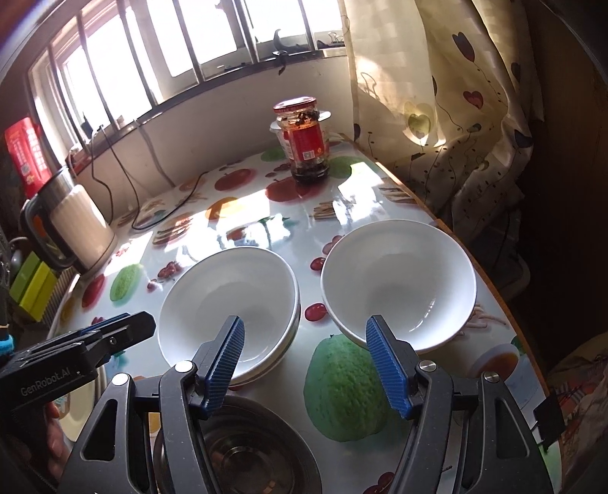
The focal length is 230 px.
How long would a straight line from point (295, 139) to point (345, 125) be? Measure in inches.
I get 11.8 inches.
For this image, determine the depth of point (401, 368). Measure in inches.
Point (401, 368) sits about 2.9 inches away.
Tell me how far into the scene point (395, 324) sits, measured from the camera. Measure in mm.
Its depth is about 169 millimetres.
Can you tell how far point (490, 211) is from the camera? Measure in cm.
Close to 35.7 centimetres.
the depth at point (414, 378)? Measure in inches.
The depth is 2.7 inches.
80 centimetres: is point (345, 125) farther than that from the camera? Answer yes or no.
no
